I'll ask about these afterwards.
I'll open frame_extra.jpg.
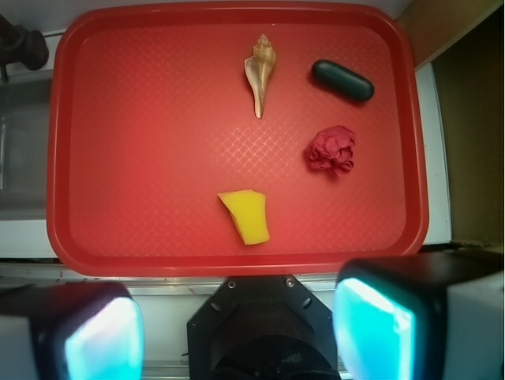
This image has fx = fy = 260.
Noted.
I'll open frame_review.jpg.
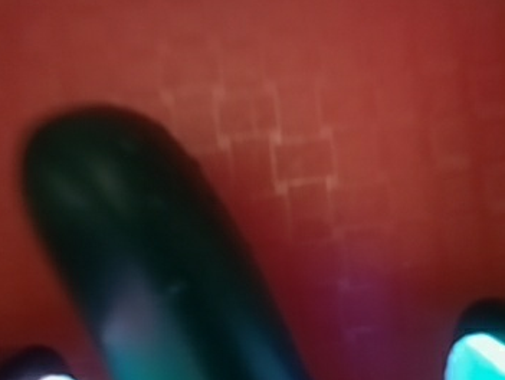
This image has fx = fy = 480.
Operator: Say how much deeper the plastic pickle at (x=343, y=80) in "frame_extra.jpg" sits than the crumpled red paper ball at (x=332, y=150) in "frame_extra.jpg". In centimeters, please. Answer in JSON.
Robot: {"estimate_cm": 3.9}
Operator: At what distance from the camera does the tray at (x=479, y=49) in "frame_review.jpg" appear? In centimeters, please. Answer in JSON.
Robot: {"estimate_cm": 8.6}
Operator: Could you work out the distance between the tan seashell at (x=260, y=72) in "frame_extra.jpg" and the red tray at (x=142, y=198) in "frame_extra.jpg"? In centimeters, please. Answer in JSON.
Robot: {"estimate_cm": 18.9}
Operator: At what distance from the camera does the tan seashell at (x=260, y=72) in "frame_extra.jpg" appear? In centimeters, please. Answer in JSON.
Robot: {"estimate_cm": 27.5}
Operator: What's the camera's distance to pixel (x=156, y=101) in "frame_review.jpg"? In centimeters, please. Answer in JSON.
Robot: {"estimate_cm": 8.6}
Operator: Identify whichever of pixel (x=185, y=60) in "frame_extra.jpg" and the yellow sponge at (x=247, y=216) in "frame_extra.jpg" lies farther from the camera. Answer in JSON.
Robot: {"estimate": "pixel (x=185, y=60) in \"frame_extra.jpg\""}
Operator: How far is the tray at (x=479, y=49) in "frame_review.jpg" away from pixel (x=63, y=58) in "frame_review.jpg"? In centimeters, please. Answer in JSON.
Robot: {"estimate_cm": 7.7}
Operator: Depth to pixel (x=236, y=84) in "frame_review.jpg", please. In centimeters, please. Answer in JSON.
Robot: {"estimate_cm": 8.6}
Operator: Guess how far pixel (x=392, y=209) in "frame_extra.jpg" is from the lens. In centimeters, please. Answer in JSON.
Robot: {"estimate_cm": 29.1}
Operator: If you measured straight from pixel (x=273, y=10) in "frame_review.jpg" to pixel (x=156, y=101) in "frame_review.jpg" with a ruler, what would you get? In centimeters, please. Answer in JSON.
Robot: {"estimate_cm": 2.7}
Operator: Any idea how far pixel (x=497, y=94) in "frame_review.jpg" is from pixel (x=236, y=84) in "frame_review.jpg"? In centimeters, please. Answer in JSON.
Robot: {"estimate_cm": 4.9}
